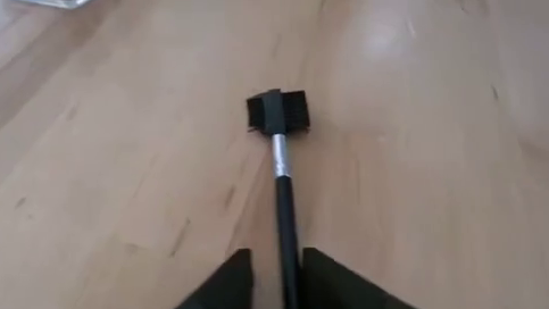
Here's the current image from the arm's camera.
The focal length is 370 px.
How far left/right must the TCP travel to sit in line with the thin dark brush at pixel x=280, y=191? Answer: 0.1 centimetres to the left
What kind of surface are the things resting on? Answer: They are resting on a smooth, light-coloured wooden surface, probably a tabletop.
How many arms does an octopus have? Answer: Eight arms
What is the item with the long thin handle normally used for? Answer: It looks like a small grooming brush, normally used for brushing or combing fine hairs such as eyebrows.
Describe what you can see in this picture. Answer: A thin black tool with a silver band and a short, wide black head, which looks like a small brush, lies on a light wooden surface. Two dark gripper fingers reach in from the bottom edge on either side of its handle. Part of a shiny, clear or silvery object shows in the top left corner.
